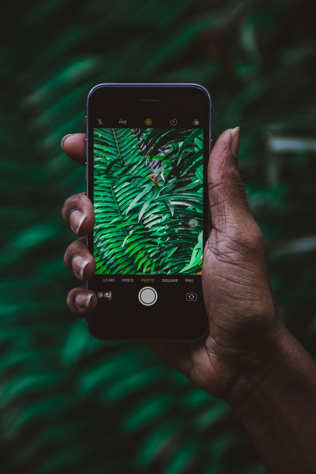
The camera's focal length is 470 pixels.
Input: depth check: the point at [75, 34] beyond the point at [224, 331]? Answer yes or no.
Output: Yes.
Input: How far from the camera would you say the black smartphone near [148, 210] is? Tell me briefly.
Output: Roughly 25.4 cm from the viewpoint.
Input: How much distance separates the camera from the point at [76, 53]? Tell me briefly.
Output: Roughly 33.7 cm from the viewpoint.
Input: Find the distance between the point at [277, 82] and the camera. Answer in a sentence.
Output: The depth is 34.1 cm.
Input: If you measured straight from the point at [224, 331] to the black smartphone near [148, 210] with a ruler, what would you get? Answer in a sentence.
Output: The distance is about 7.7 cm.
